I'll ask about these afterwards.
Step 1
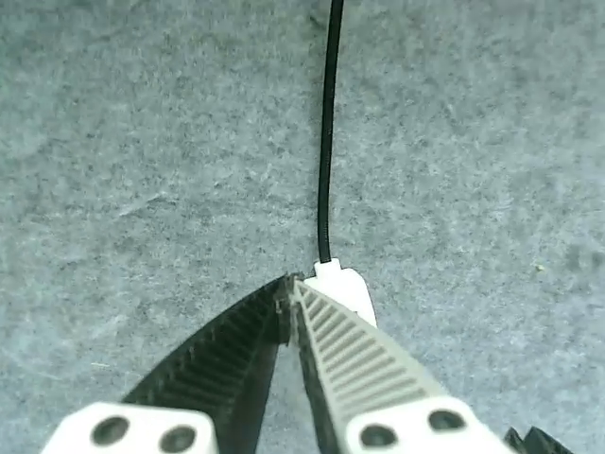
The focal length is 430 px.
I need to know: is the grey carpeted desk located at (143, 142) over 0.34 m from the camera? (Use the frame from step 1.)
no
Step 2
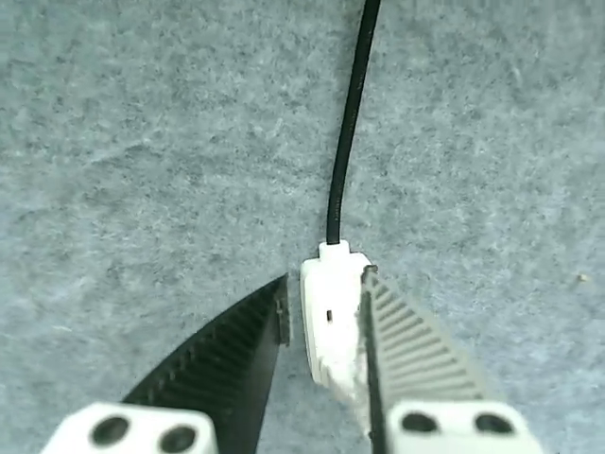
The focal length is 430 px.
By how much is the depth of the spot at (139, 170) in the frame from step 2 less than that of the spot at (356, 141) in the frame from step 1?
0.038 m
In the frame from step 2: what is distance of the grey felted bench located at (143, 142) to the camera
about 0.155 m
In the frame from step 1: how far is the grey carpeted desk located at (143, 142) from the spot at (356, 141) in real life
about 0.095 m
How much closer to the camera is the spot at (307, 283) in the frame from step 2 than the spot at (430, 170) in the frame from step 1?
0.046 m
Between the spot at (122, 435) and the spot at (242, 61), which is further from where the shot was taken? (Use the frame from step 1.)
the spot at (242, 61)
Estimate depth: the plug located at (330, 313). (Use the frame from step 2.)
about 0.153 m
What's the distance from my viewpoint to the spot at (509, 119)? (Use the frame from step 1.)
about 0.203 m
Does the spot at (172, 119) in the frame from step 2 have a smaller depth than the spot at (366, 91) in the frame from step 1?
yes
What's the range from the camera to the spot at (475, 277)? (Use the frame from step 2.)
about 0.180 m
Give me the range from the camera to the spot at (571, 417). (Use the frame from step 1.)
about 0.231 m
